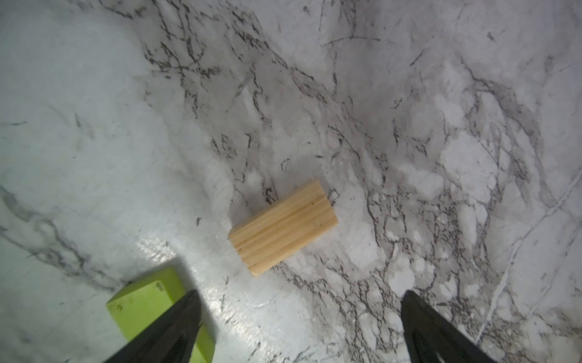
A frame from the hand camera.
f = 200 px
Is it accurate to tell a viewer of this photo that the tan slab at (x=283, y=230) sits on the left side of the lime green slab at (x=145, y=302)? No.
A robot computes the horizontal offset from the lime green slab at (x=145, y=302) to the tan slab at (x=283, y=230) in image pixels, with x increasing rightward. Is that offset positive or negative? Positive.
